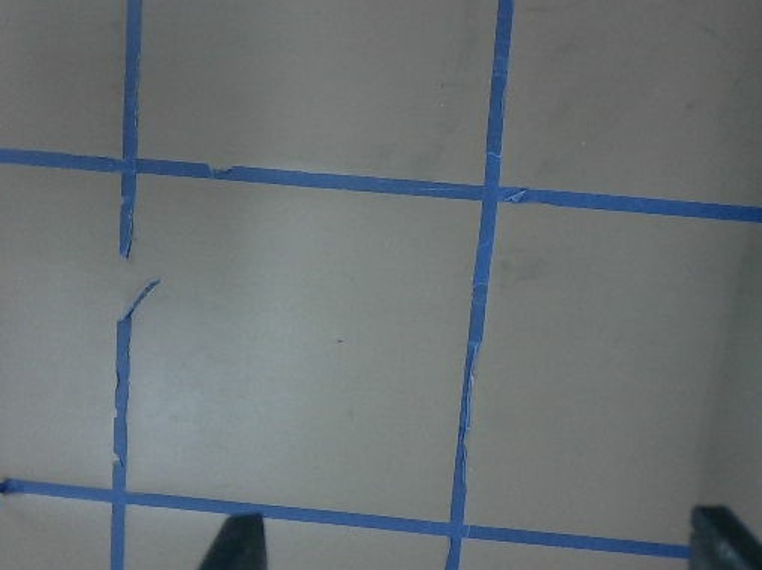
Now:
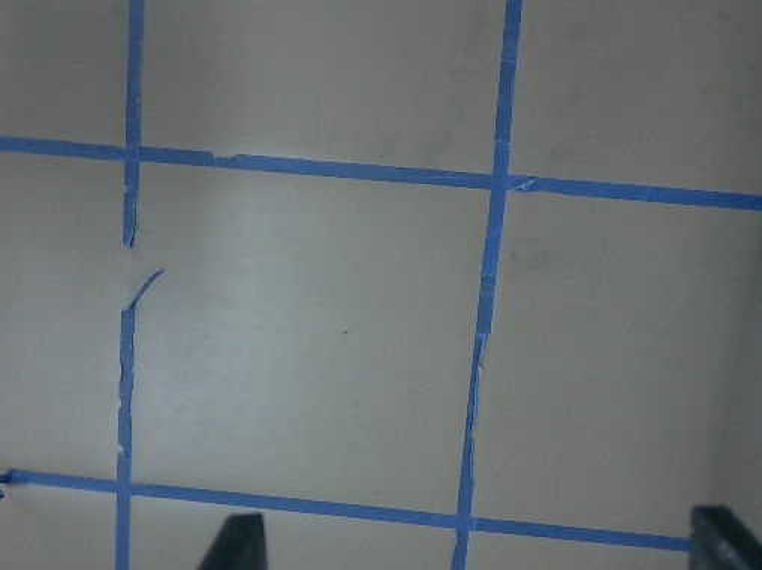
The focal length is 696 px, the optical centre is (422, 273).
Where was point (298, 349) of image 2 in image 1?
[293, 358]
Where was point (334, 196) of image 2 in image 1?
[328, 208]
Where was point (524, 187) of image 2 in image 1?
[515, 199]
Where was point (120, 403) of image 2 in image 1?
[116, 412]
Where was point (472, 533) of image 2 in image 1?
[465, 540]
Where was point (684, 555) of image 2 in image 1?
[675, 560]
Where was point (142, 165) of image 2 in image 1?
[139, 177]
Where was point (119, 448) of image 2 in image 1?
[114, 457]
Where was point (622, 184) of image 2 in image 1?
[611, 196]
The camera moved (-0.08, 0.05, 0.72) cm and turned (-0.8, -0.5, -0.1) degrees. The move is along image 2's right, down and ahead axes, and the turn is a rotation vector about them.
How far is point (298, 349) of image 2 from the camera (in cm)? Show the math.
Match in image 1: (293, 358)
Lens distortion: small
Corrected for the turn = (293, 358) rotated by (0.8, 0.5, 0.1) degrees = (299, 348)
Shift in x = 299 − 298 = 1 px, too small to triangulate
Depth ≈ 48.1 cm
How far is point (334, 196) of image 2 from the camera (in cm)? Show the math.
Match in image 1: (328, 208)
Lens distortion: small
Corrected for the turn = (328, 208) rotated by (0.8, 0.5, 0.1) degrees = (334, 198)
Shift in y = 198 − 196 = 2 px, too small to triangulate
Depth ≈ 46.4 cm
